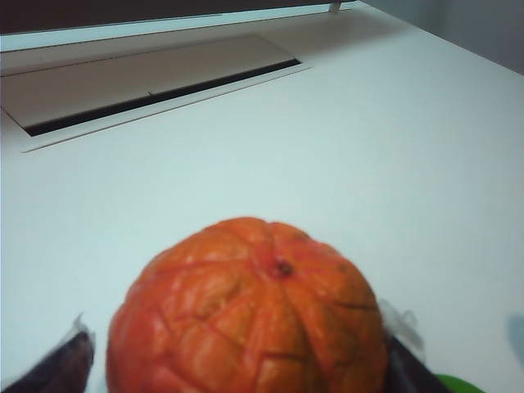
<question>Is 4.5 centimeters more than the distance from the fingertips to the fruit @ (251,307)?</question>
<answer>yes</answer>
